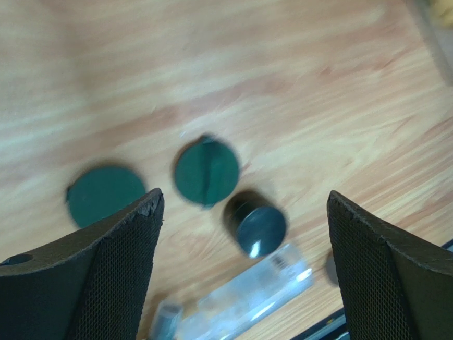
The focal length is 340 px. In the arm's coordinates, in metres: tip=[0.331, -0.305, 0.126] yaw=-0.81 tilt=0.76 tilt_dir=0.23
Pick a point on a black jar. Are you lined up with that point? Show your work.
Black jar: at (256, 227)
Where the gripper would land if lowered straight down: (179, 147)
Offset right in the picture ~ 0.049 m
Offset up in the picture ~ -0.059 m
Picture right, in the arm's axes = (cos(yaw), sin(yaw)) = (cos(-0.81), sin(-0.81)) = (0.689, -0.724)
Picture up, in the arm's axes = (-sin(yaw), cos(yaw)) = (0.724, 0.689)
Move = offset right * picture right + offset up * picture up = 0.049 * (0.689, -0.724) + (-0.059) * (0.724, 0.689) = (-0.009, -0.076) m
Goal = tip + move = (0.331, -0.305) + (-0.009, -0.076) = (0.322, -0.381) m
Distance to move = sqrt((-0.009)**2 + (-0.076)**2) = 0.077 m
Lined up (within 0.02 m)? 0.077 >= 0.02, so no
